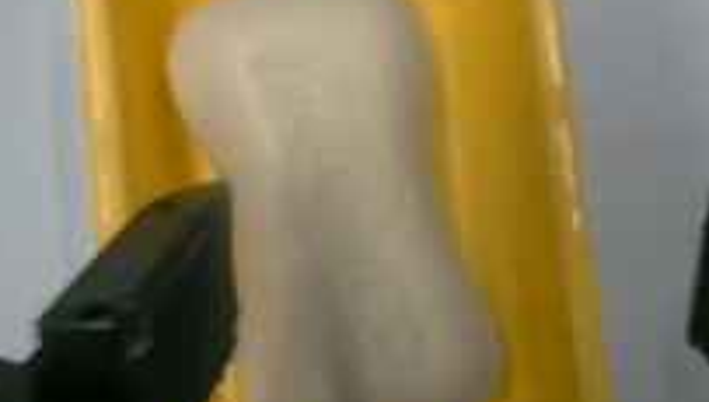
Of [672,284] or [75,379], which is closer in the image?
[75,379]

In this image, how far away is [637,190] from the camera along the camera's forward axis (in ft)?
0.607

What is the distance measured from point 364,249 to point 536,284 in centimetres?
4.1

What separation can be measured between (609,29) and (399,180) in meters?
0.084

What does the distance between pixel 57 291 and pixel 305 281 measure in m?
0.067

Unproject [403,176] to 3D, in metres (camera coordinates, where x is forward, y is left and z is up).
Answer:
(0.139, -0.009, 0.004)

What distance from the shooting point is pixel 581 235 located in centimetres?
14.5

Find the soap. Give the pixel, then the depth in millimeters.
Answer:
[340, 211], 135 millimeters

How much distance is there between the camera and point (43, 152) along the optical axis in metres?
0.173

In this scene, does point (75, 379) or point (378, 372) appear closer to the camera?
point (75, 379)

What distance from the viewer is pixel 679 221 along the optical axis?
185 mm

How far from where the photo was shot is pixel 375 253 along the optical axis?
135 mm

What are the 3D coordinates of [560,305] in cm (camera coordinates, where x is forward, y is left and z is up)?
(14.7, -4.0, -2.0)

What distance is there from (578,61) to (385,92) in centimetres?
7.1

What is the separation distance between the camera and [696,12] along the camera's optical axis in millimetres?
190

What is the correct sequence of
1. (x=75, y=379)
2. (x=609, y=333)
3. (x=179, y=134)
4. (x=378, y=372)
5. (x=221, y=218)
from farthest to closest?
(x=609, y=333) → (x=179, y=134) → (x=378, y=372) → (x=221, y=218) → (x=75, y=379)

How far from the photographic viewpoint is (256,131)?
13.6 centimetres

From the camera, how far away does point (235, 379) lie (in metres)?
0.146
